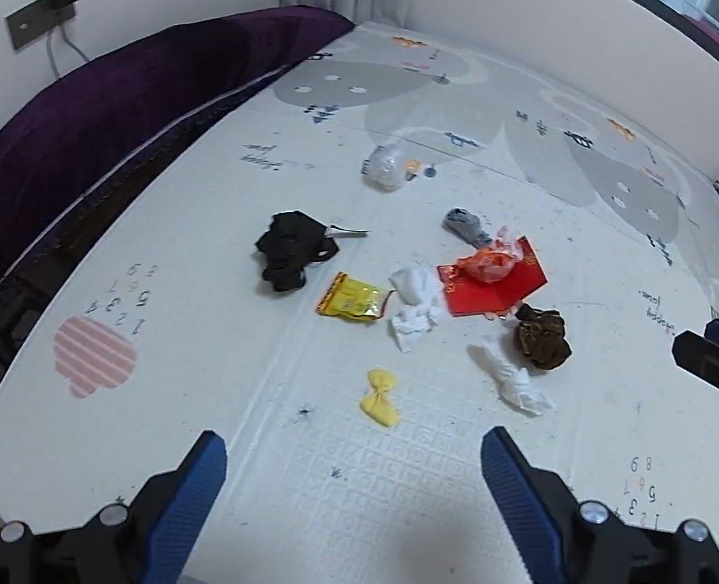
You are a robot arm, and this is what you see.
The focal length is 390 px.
Depth estimate for the point at (606,81), please. Tell me briefly.
=> Its depth is about 109.3 cm.
Depth estimate for the twisted white tissue at (511,381), please. Tell me briefly.
=> Its depth is about 45.2 cm.
Depth estimate for the long purple cushion at (63,161), please. Tell me briefly.
=> Its depth is about 48.4 cm.
Depth estimate for the red envelope at (497,289), please. Tell me briefly.
=> Its depth is about 55.1 cm.
Depth estimate for the yellow wrapper at (350,298), please. Tell me briefly.
=> Its depth is about 49.0 cm.
